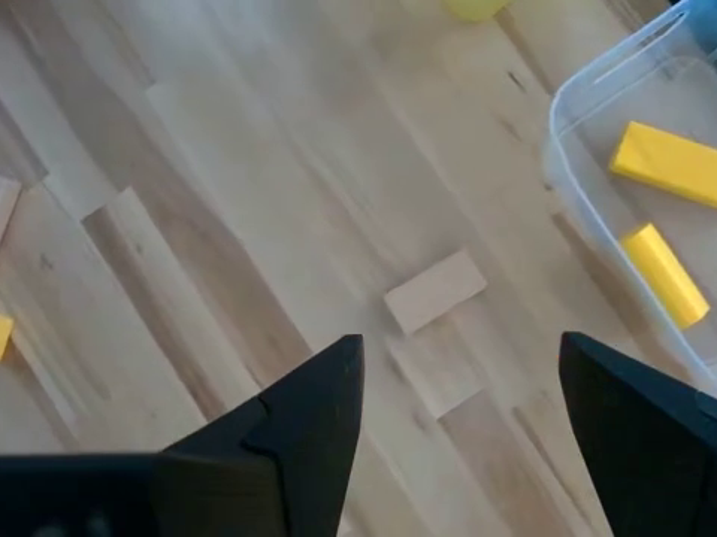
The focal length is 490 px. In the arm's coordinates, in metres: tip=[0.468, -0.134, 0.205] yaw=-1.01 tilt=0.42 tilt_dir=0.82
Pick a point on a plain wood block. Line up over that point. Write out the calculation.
Plain wood block: pixel (438, 291)
Where the gripper would land: (471, 312)
Offset right in the image ≈ -0.020 m
Offset up in the image ≈ 0.013 m
Image right, in the arm's axes = (cos(yaw), sin(yaw)) = (cos(-1.01), sin(-1.01)) = (0.532, -0.847)
Image up, in the arm's axes = (-sin(yaw), cos(yaw)) = (0.847, 0.532)
Move = offset right · image right + offset up · image up = -0.020 · (0.532, -0.847) + 0.013 · (0.847, 0.532) = (0.000, 0.024) m
New position = tip + move = (0.468, -0.134) + (0.000, 0.024) = (0.468, -0.110) m
Distance to move = √(0.000² + 0.024²) = 0.024 m
Lined up before the move (within 0.02 m)? 0.024 ≥ 0.02, so no
